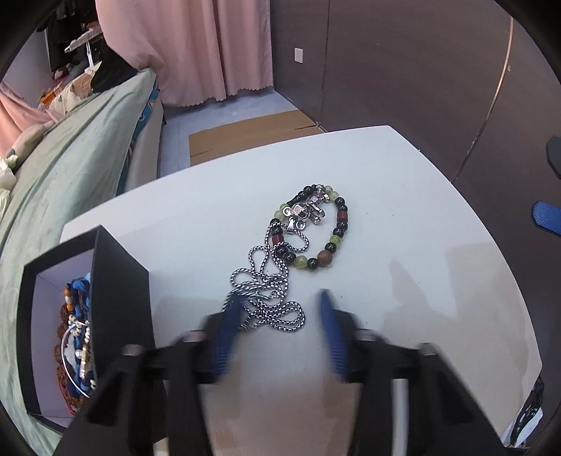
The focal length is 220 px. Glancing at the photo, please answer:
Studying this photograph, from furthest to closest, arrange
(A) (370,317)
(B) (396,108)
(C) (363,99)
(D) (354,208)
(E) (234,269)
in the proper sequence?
(C) (363,99) → (B) (396,108) → (D) (354,208) → (E) (234,269) → (A) (370,317)

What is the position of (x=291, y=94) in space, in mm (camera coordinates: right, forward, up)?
(72, 1162, 934)

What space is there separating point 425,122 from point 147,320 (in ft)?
2.370

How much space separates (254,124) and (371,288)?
1177 mm

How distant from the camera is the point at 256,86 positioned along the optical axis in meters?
1.239

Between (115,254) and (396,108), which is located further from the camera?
(396,108)

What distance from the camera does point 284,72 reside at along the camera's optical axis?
1.103 metres

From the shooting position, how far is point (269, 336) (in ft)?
0.379

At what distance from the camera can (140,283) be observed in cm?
11.7

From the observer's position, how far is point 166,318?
120 millimetres

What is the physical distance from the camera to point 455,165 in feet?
1.353

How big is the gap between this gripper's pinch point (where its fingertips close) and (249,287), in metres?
0.020

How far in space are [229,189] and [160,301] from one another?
0.345ft

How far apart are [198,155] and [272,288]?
100.1 cm

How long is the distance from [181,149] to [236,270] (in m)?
1.097

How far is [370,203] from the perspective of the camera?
0.165 meters

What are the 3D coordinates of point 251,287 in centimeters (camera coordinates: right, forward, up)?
(-1.8, 13.2, -3.0)

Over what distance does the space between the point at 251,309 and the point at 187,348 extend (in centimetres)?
5.7

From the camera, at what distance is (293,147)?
206 mm

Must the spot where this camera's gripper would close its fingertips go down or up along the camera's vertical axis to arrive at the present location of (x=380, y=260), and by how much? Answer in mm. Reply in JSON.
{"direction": "up", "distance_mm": 21}

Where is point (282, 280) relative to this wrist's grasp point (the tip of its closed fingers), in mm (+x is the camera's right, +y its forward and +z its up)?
(1, 3, 10)

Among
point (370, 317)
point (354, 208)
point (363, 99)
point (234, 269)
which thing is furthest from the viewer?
point (363, 99)

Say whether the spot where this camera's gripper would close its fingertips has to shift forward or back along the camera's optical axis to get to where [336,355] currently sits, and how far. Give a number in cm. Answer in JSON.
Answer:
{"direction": "back", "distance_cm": 5.3}

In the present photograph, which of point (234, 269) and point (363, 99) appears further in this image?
point (363, 99)

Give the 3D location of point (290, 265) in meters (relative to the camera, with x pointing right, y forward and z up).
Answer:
(0.006, 0.139, -0.016)

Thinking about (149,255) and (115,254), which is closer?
(115,254)

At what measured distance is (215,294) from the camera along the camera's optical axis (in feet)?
0.424
